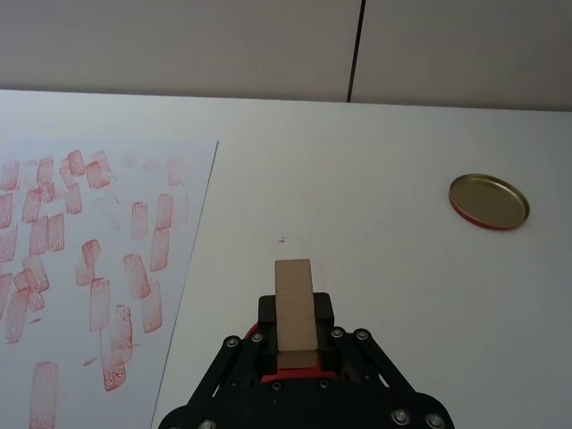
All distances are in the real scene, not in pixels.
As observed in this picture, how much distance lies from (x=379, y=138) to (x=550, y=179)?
0.164m

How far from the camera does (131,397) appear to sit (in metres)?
0.208

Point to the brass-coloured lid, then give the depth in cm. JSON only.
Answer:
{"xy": [489, 200], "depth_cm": 31.0}

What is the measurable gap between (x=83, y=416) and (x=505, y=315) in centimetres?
27.7

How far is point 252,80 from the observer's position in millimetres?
429

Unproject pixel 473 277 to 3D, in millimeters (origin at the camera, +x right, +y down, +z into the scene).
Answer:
(143, 47, 265)

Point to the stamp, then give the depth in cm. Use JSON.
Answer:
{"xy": [294, 311], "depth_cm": 16.0}

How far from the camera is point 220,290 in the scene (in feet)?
0.843

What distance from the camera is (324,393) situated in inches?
4.19

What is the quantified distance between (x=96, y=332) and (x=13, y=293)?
0.245 feet

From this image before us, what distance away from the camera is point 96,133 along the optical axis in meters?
0.369

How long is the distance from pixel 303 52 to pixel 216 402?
1.259 ft

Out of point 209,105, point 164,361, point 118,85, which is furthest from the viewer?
point 118,85

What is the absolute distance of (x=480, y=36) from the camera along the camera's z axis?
0.376m

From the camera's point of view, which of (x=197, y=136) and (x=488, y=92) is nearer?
(x=197, y=136)

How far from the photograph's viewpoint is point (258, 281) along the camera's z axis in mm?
262

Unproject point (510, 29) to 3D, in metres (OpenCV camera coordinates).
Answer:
(0.239, -0.196, 0.369)

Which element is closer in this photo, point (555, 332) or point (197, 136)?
point (555, 332)

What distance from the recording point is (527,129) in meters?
0.379
